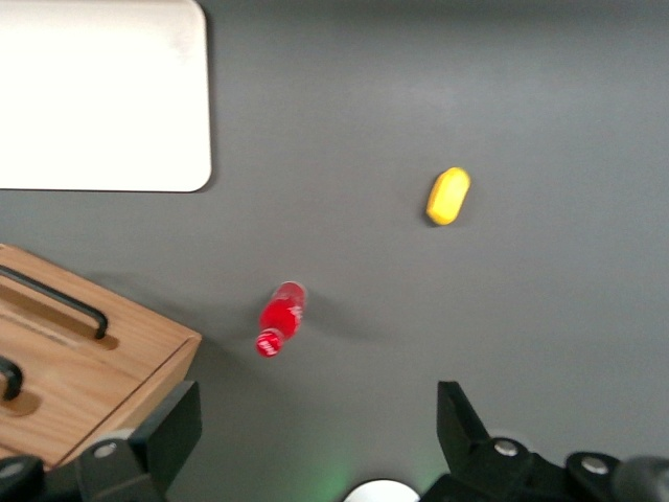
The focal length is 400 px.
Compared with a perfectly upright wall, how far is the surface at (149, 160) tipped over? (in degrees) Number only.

89

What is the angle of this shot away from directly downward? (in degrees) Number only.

11

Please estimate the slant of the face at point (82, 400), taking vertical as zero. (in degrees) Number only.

0

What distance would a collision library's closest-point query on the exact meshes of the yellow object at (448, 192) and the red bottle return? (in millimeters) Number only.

212

